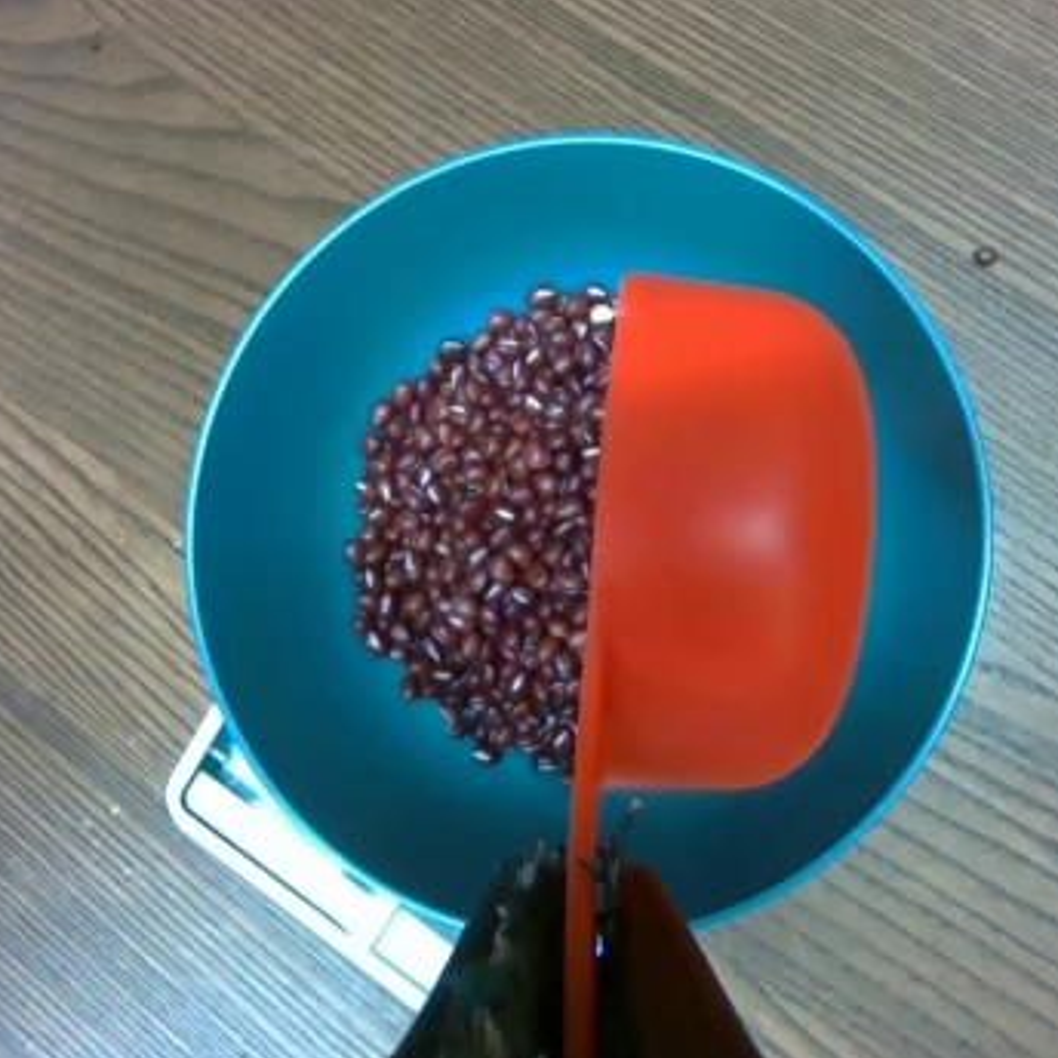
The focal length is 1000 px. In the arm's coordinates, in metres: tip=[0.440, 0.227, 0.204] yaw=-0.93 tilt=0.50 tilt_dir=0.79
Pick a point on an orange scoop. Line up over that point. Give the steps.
Orange scoop: pixel (730, 545)
Going straight down, the gripper lands at: (665, 708)
Gap right in the picture ≈ 0.013 m
Gap up in the picture ≈ 0.035 m
Picture right, in the arm's axes = (cos(yaw), sin(yaw)) = (cos(-0.93), sin(-0.93)) = (0.598, -0.802)
Picture up, in the arm's axes = (-sin(yaw), cos(yaw)) = (0.802, 0.598)
Move = gap right · picture right + gap up · picture up = 0.013 · (0.598, -0.802) + 0.035 · (0.802, 0.598) = (0.036, 0.011) m
Goal = tip + move = (0.440, 0.227) + (0.036, 0.011) = (0.476, 0.238) m
Distance to move = √(0.036² + 0.011²) = 0.038 m
Lined up to begin with (within 0.02 m)? 0.038 ≥ 0.02, so no
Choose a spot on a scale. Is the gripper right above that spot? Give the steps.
Scale: pixel (226, 813)
Going straight down, the gripper lands at: (665, 708)
Gap right in the picture ≈ -0.130 m
Gap up in the picture ≈ -0.032 m
Picture right, in the arm's axes = (cos(yaw), sin(yaw)) = (cos(-0.93), sin(-0.93)) = (0.598, -0.802)
Picture up, in the arm's axes = (-sin(yaw), cos(yaw)) = (0.802, 0.598)
Move = gap right · picture right + gap up · picture up = -0.130 · (0.598, -0.802) + (-0.032) · (0.802, 0.598) = (-0.103, 0.085) m
Goal = tip + move = (0.440, 0.227) + (-0.103, 0.085) = (0.337, 0.312) m
Distance to move = √((-0.103)² + 0.085²) = 0.134 m
Lined up (within 0.02 m)? 0.134 ≥ 0.02, so no
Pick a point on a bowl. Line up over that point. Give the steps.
Bowl: pixel (561, 210)
Going straight down, the gripper lands at: (665, 708)
Gap right in the picture ≈ -0.021 m
Gap up in the picture ≈ 0.121 m
Picture right, in the arm's axes = (cos(yaw), sin(yaw)) = (cos(-0.93), sin(-0.93)) = (0.598, -0.802)
Picture up, in the arm's axes = (-sin(yaw), cos(yaw)) = (0.802, 0.598)
Move = gap right · picture right + gap up · picture up = -0.021 · (0.598, -0.802) + 0.121 · (0.802, 0.598) = (0.084, 0.089) m
Goal = tip + move = (0.440, 0.227) + (0.084, 0.089) = (0.524, 0.316) m
Distance to move = √(0.084² + 0.089²) = 0.122 m
Lined up to begin with (within 0.02 m)? 0.122 ≥ 0.02, so no
